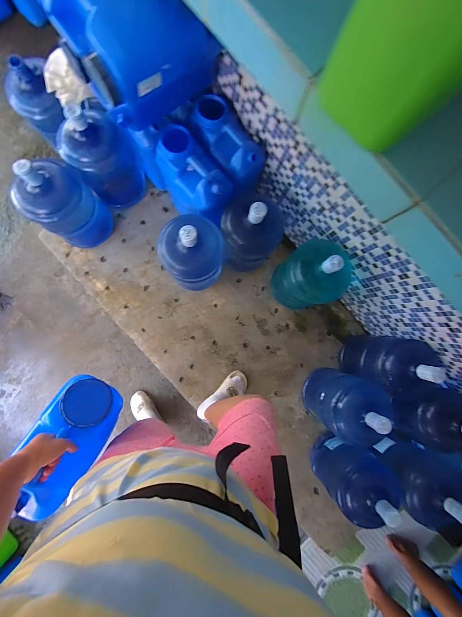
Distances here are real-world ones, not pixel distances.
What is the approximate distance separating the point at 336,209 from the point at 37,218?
3.985 feet

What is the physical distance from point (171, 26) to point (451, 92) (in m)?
0.743

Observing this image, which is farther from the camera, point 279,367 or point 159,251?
point 279,367

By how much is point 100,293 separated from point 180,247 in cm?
65.2

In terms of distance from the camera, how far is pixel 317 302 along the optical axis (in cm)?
121.6

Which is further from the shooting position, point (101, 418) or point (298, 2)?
point (101, 418)

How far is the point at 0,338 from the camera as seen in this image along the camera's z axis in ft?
5.346

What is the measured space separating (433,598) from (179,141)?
257.4cm

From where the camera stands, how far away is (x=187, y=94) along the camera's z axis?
1.066 m

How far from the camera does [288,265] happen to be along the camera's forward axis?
1.149 m

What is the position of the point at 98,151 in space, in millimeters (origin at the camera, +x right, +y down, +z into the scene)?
(-561, -664, 1118)

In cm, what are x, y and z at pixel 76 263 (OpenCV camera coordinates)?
(-85.3, -24.9, 146.0)

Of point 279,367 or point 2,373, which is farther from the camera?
point 2,373

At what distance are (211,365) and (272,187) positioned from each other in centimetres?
97.7

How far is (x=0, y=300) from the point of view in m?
1.625

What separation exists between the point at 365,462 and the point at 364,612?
147.5 centimetres

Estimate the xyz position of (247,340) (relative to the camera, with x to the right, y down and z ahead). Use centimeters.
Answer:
(9.2, 18.2, 148.1)

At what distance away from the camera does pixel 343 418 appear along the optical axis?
1088mm

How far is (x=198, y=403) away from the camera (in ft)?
4.619

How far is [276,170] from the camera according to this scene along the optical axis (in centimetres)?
120.1

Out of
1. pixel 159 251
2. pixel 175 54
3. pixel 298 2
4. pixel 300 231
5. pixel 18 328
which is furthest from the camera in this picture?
pixel 18 328

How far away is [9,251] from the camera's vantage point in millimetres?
1616

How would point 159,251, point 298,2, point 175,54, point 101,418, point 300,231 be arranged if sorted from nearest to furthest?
point 298,2 → point 101,418 → point 175,54 → point 159,251 → point 300,231
